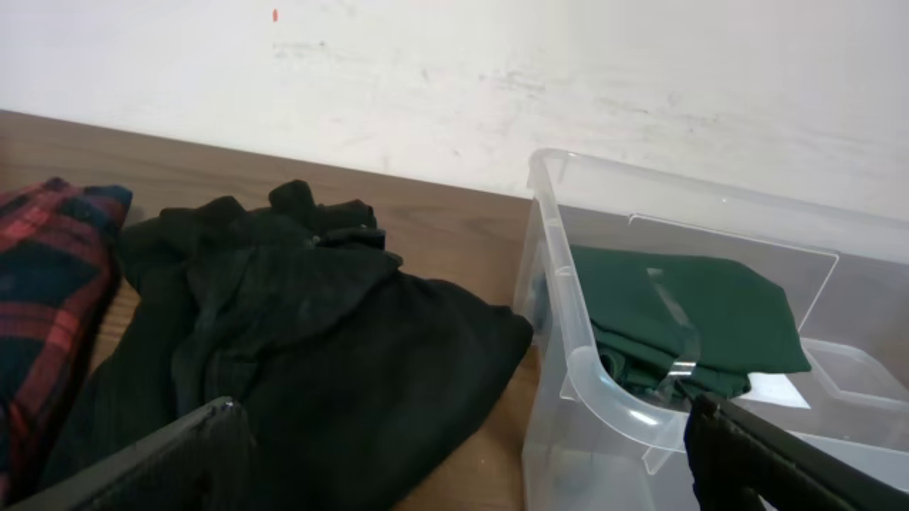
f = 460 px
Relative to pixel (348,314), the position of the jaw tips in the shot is lower.
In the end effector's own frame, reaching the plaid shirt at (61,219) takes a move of 10.9 in to the left, 1.8 in down and 9.0 in forward.
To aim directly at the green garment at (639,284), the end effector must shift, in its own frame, down.
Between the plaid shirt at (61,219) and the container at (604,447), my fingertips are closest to the container.
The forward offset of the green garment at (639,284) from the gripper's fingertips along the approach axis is 9.1 in.
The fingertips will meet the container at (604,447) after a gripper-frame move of 2.3 in to the right, 3.0 in down and 2.3 in forward.
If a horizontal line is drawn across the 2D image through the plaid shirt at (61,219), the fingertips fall below it.
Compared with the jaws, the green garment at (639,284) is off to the right.
